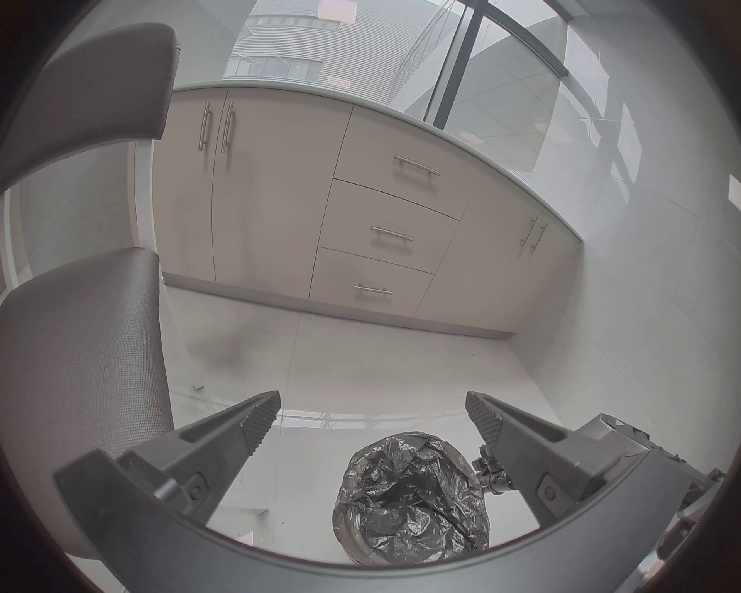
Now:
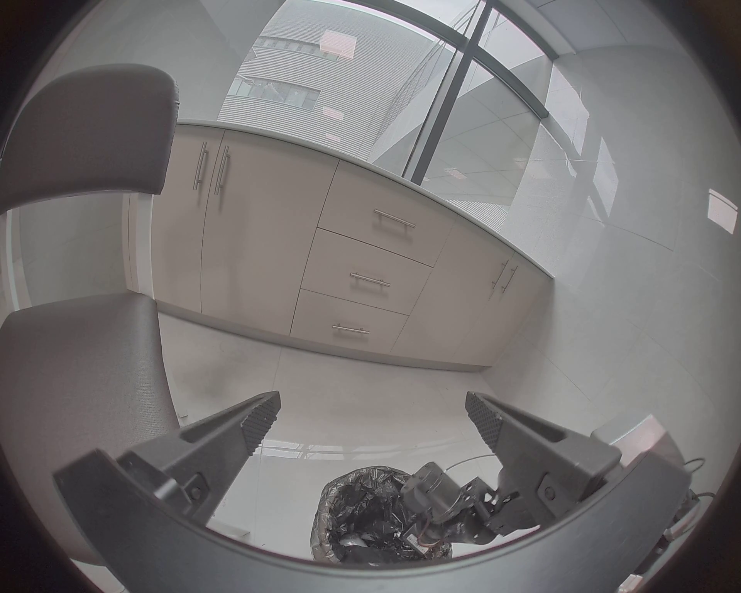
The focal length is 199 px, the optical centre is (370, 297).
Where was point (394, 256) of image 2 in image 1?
[418, 208]
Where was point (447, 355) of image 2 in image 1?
[473, 319]
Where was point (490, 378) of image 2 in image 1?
[515, 345]
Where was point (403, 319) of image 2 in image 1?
[428, 278]
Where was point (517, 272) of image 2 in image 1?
[547, 230]
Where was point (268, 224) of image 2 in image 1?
[280, 179]
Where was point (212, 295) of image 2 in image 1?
[225, 261]
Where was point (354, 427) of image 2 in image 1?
[379, 393]
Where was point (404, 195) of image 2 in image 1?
[426, 141]
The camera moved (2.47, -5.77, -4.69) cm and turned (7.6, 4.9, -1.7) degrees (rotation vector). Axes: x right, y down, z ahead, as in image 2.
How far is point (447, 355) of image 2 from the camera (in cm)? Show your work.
Match in image 1: (473, 319)
Lens distortion: too large to triangulate
Depth by eye ~ 100.1 cm
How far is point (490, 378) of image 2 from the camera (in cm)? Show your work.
Match in image 1: (515, 345)
Lens distortion: too large to triangulate
Depth by eye ~ 115.9 cm
